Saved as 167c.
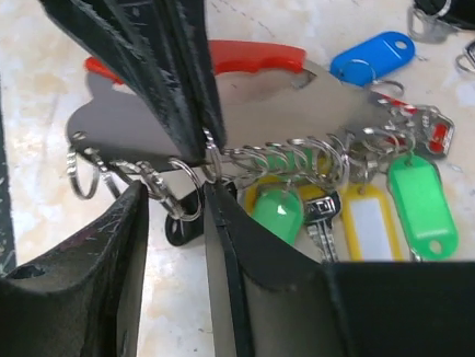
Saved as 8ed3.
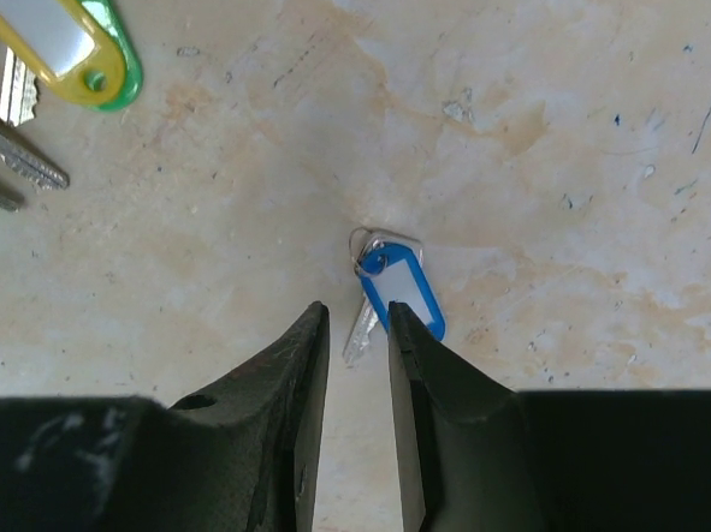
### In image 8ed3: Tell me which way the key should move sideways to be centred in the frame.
Right.

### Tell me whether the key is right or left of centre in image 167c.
Right.

